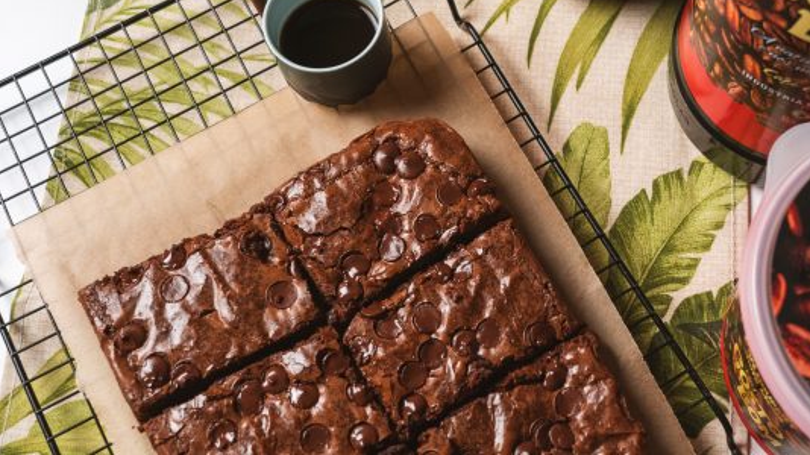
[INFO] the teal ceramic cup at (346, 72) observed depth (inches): 20.7
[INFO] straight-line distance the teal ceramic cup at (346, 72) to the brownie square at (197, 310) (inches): 4.4
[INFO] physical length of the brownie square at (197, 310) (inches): 3.2
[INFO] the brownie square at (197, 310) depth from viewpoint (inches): 20.4
